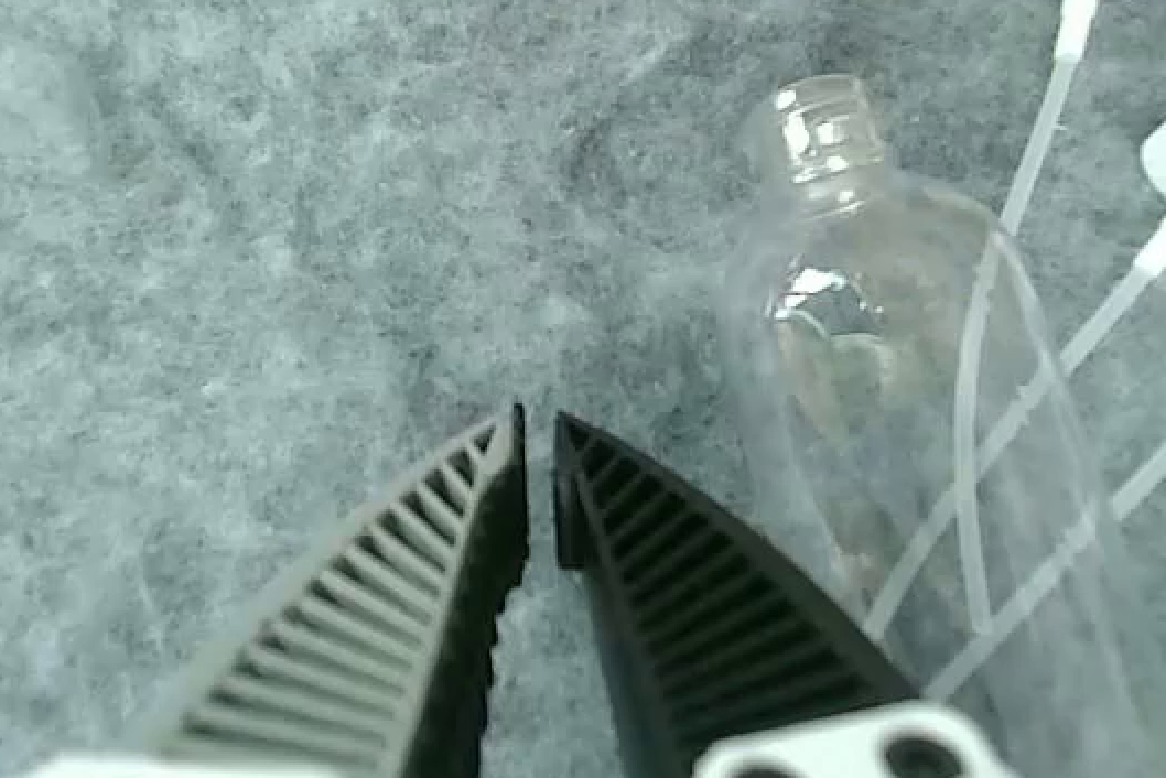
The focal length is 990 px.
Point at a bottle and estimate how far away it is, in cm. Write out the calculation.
Position in the image: (865, 258)
Edges: (821, 526), (1080, 437)
Size in pixels = sqrt((1080 - 821)**2 + (526 - 437)**2) = 274 px
Physical size ~ 4.2 cm
Distance from the camera = focal length * physical size / size in pixels = 990 * 4.2 / 274 = 15.2 cm
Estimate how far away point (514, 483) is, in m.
0.127
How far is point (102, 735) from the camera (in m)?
0.157
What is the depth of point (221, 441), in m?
0.165
